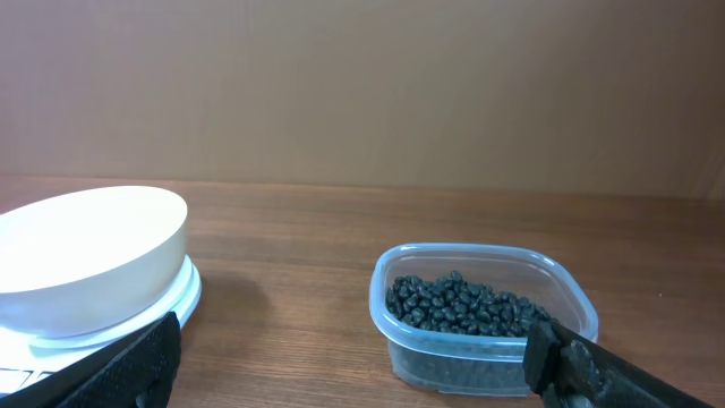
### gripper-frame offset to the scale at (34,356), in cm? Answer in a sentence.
In gripper coordinates, the offset from the fingertips to the scale at (34,356) is 25.2 centimeters left, 15.3 centimeters down and 13.4 centimeters forward.

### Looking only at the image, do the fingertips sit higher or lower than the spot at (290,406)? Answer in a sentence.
The fingertips are higher in the image.

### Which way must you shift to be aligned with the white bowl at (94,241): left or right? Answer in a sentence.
In this image, the white bowl at (94,241) sits on the gripper's left.

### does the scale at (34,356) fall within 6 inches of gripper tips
No

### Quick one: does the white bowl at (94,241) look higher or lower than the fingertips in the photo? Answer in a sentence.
The white bowl at (94,241) is higher in the photo.

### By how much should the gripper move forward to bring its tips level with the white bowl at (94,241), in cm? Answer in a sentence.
Along where the gripper points, the separation between its tips and the white bowl at (94,241) is 24.2 centimeters.

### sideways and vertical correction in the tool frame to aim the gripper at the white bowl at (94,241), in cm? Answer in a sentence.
To line the gripper up with the white bowl at (94,241) in its own frame, it should move 26.6 centimeters left and 11.5 centimeters down.

